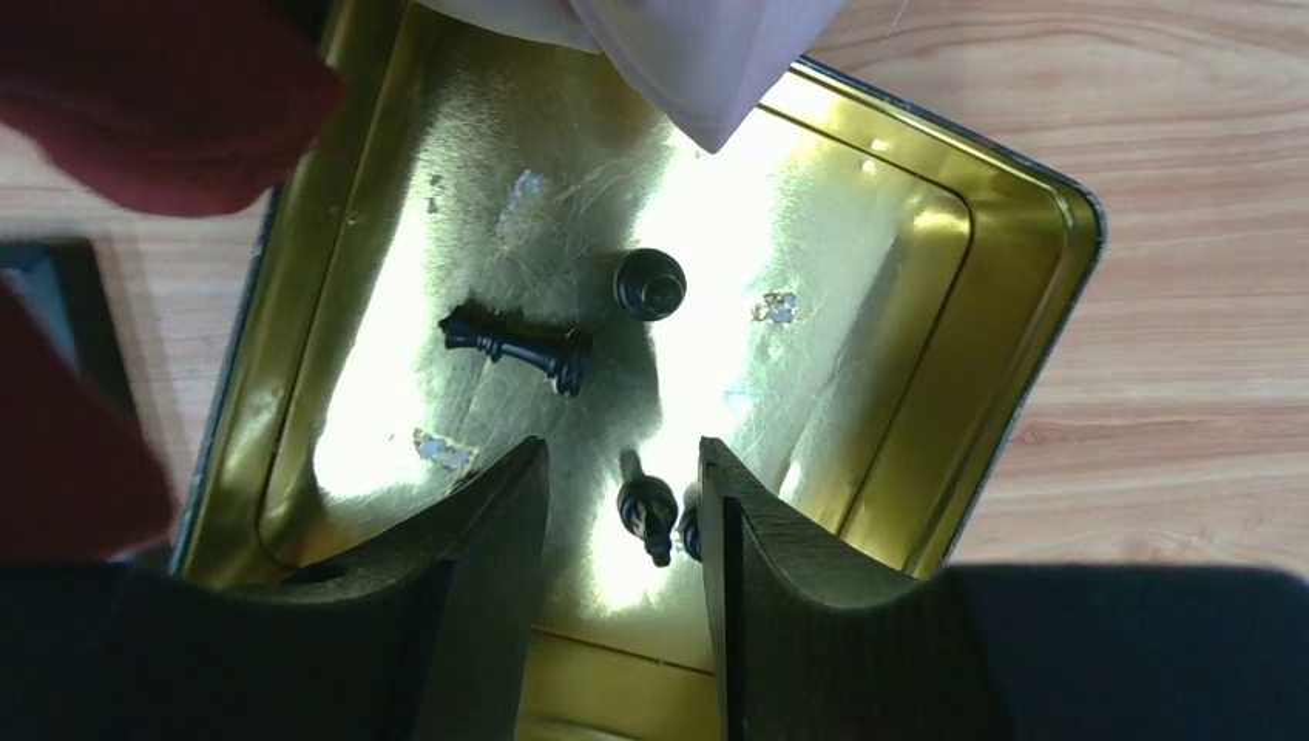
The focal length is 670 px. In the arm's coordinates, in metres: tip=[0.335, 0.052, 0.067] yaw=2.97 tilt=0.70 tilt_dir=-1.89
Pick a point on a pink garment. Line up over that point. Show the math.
Pink garment: pixel (720, 54)
Where the gripper would land: (608, 405)
Gap right in the picture ≈ 0.012 m
Gap up in the picture ≈ 0.073 m
Picture right, in the arm's axes = (cos(yaw), sin(yaw)) = (cos(2.97), sin(2.97)) = (-0.985, 0.171)
Picture up, in the arm's axes = (-sin(yaw), cos(yaw)) = (-0.171, -0.985)
Move = gap right * picture right + gap up * picture up = 0.012 * (-0.985, 0.171) + 0.073 * (-0.171, -0.985) = (-0.024, -0.070) m
Goal = tip + move = (0.335, 0.052) + (-0.024, -0.070) = (0.311, -0.018) m
Length of the move = sqrt((-0.024)^2 + (-0.070)^2) = 0.074 m
Lined up before moving (within 0.02 m)? 0.074 >= 0.02, so no
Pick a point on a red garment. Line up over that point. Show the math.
Red garment: pixel (170, 96)
Where the gripper would land: (608, 405)
Gap right in the picture ≈ -0.059 m
Gap up in the picture ≈ 0.064 m
Picture right, in the arm's axes = (cos(yaw), sin(yaw)) = (cos(2.97), sin(2.97)) = (-0.985, 0.171)
Picture up, in the arm's axes = (-sin(yaw), cos(yaw)) = (-0.171, -0.985)
Move = gap right * picture right + gap up * picture up = -0.059 * (-0.985, 0.171) + 0.064 * (-0.171, -0.985) = (0.047, -0.073) m
Goal = tip + move = (0.335, 0.052) + (0.047, -0.073) = (0.382, -0.021) m
Length of the move = sqrt(0.047^2 + (-0.073)^2) = 0.087 m
Lined up before moving (within 0.02 m)? 0.087 >= 0.02, so no
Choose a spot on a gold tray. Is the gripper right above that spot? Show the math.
Gold tray: pixel (883, 247)
Where the gripper would land: (608, 405)
Gap right in the picture ≈ 0.081 m
Gap up in the picture ≈ 0.046 m
Picture right, in the arm's axes = (cos(yaw), sin(yaw)) = (cos(2.97), sin(2.97)) = (-0.985, 0.171)
Picture up, in the arm's axes = (-sin(yaw), cos(yaw)) = (-0.171, -0.985)
Move = gap right * picture right + gap up * picture up = 0.081 * (-0.985, 0.171) + 0.046 * (-0.171, -0.985) = (-0.088, -0.031) m
Goal = tip + move = (0.335, 0.052) + (-0.088, -0.031) = (0.247, 0.021) m
Length of the move = sqrt((-0.088)^2 + (-0.031)^2) = 0.093 m
Lined up (within 0.02 m)? 0.093 >= 0.02, so no
